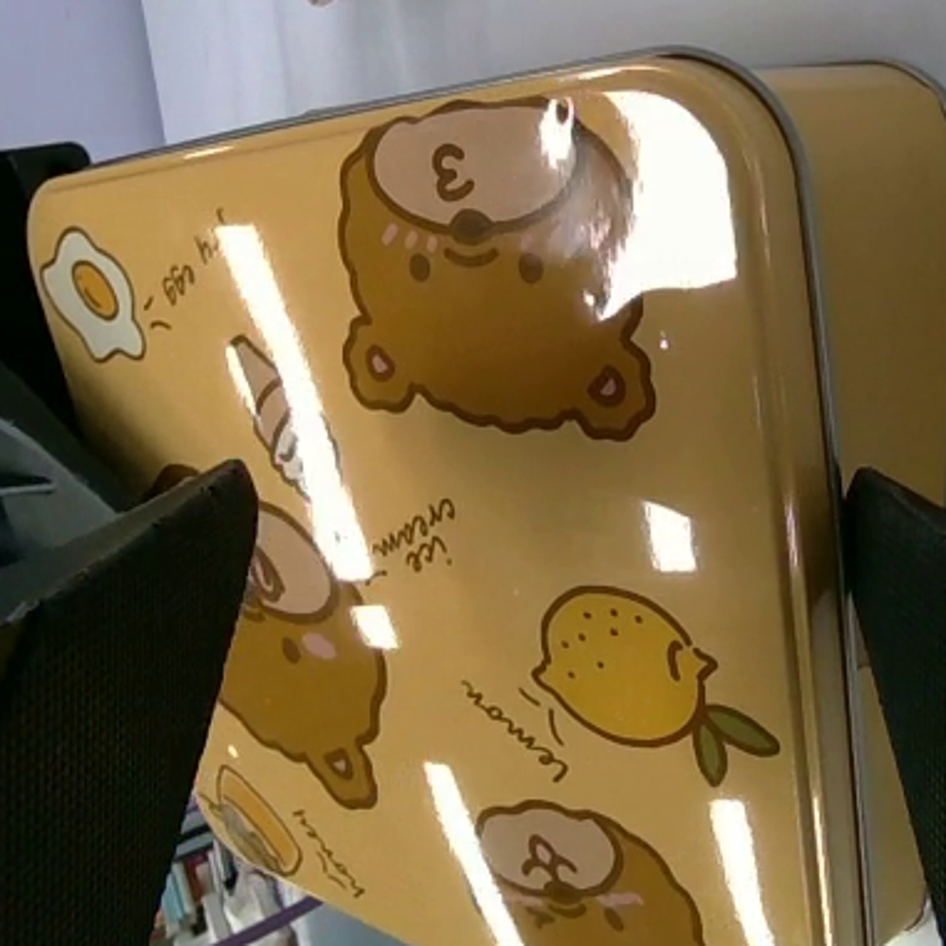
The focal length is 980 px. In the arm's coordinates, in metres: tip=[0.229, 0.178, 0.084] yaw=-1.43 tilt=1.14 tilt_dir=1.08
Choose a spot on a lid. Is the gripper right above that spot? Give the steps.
Lid: at (492, 333)
Going straight down, the gripper lands at: (546, 493)
Offset right in the image ≈ -0.002 m
Offset up in the image ≈ 0.027 m
Image right, in the arm's axes = (cos(yaw), sin(yaw)) = (cos(-1.43), sin(-1.43)) = (0.140, -0.990)
Image up, in the arm's axes = (-sin(yaw), cos(yaw)) = (0.990, 0.140)
Move = offset right · image right + offset up · image up = -0.002 · (0.140, -0.990) + 0.027 · (0.990, 0.140) = (0.026, 0.006) m
Target = tip + move = (0.229, 0.178) + (0.026, 0.006) = (0.255, 0.184) m
Length of the move = √(0.026² + 0.006²) = 0.027 m
Lined up (within 0.02 m)? 0.027 ≥ 0.02, so no
